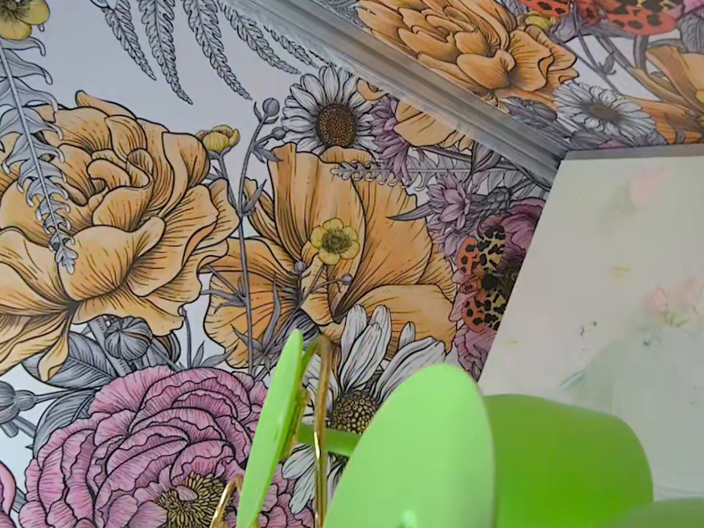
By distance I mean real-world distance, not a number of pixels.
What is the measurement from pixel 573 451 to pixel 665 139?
0.47 m

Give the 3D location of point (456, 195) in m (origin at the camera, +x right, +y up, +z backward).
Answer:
(0.157, 0.091, -0.771)

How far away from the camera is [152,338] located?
72.6 centimetres

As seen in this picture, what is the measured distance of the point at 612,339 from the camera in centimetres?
51.8

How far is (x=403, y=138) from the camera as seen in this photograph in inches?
29.32

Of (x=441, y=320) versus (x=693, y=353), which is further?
(x=441, y=320)

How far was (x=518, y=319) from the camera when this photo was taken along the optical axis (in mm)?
699

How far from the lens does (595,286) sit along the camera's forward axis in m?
0.57

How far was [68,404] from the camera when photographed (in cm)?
72.0

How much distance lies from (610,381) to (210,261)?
49.4 centimetres

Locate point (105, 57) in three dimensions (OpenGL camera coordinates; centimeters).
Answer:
(-26.5, 21.7, -67.2)

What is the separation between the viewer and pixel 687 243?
462mm

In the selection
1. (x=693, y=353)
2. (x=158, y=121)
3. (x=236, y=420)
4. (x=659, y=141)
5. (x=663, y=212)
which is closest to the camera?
(x=693, y=353)

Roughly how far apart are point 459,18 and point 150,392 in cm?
55.5

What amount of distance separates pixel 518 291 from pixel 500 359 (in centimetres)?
9.0

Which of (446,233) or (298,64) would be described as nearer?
(298,64)

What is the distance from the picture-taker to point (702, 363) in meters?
0.41

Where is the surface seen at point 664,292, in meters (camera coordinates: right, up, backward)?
(0.301, -0.027, -0.471)

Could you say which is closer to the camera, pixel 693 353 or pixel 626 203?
pixel 693 353

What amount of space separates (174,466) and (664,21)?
0.72 metres

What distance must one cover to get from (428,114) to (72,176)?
431 mm

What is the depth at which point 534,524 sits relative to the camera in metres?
0.21

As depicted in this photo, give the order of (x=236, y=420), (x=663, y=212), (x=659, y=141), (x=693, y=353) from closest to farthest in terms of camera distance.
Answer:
(x=693, y=353) → (x=663, y=212) → (x=659, y=141) → (x=236, y=420)
